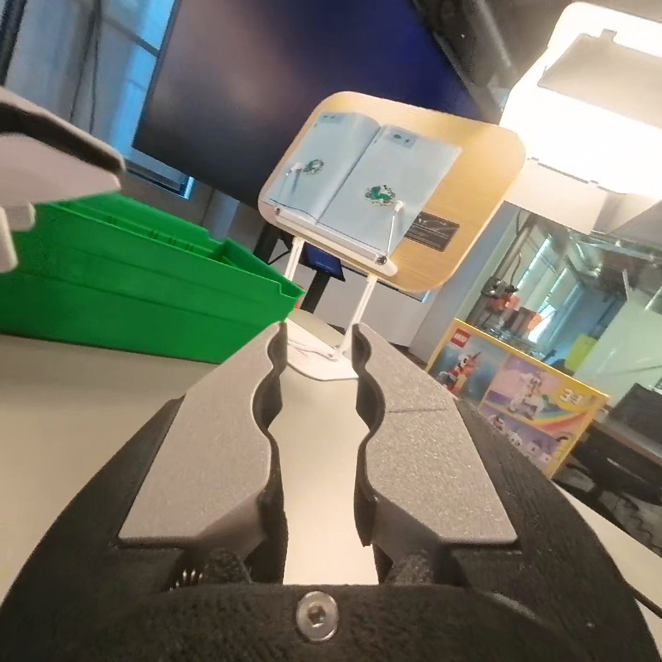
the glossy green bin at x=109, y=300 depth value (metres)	0.29
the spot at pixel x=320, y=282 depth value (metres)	2.01
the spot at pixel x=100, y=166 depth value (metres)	0.13
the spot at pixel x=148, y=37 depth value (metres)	2.30
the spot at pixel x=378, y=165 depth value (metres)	0.54
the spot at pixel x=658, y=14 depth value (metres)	2.68
